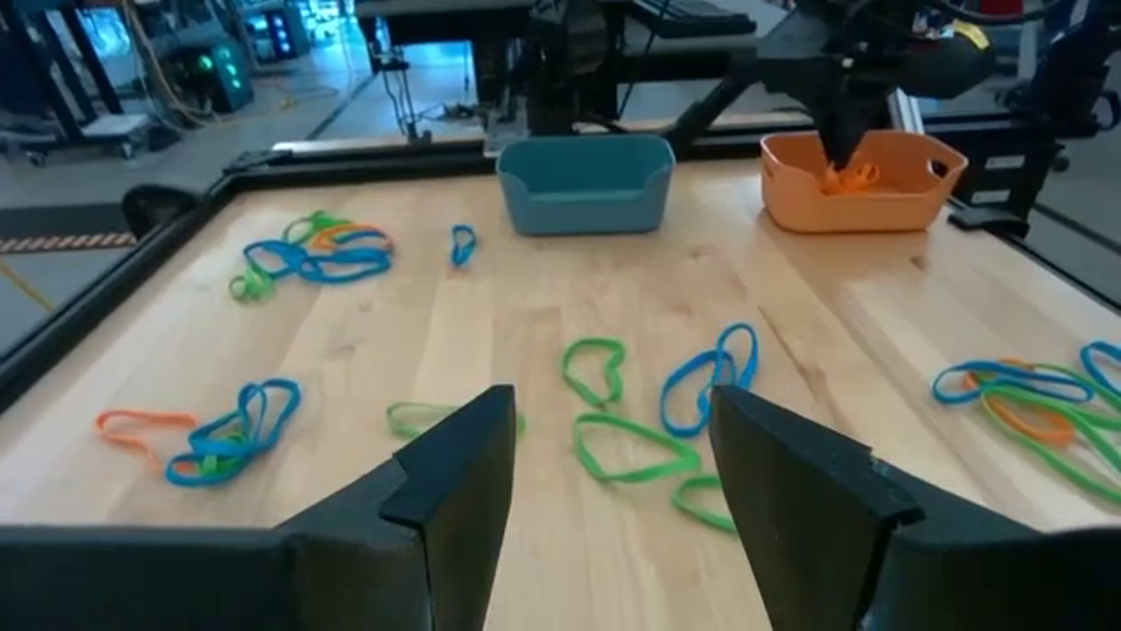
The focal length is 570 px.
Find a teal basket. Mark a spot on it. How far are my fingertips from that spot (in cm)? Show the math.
Where the fingertips would meet: at (617, 420), depth ≈ 11.0 cm
Teal basket: at (605, 181), depth ≈ 56.2 cm
Ahead = object depth − fingertip depth = 56.2 − 11.0 = 45.2 cm
Right of the fingertips ≈ 2.9 cm
Down from the fingertips ≈ -15.7 cm
Distance = √(ahead² + right² + down²) = √(45.2² + 2.9² + (-15.7)²) = 47.9 cm
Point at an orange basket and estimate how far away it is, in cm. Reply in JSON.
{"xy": [897, 207], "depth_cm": 46.7}
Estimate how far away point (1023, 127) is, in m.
0.65
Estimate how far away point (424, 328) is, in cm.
40.1
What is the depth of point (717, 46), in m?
0.91
